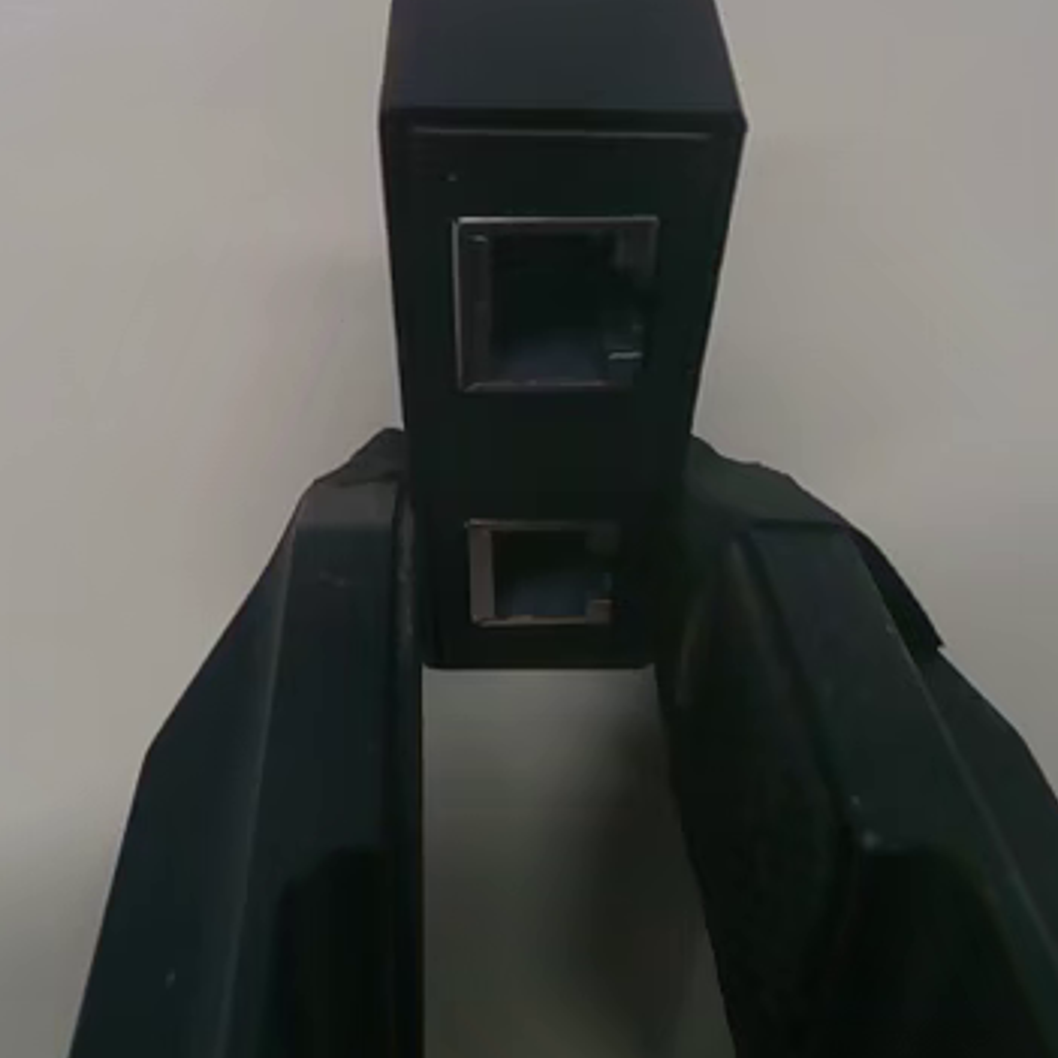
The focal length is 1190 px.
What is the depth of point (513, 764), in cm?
9.1
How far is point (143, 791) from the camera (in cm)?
6.4
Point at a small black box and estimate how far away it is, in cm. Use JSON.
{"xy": [565, 125], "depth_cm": 7.0}
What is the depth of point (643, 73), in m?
0.071
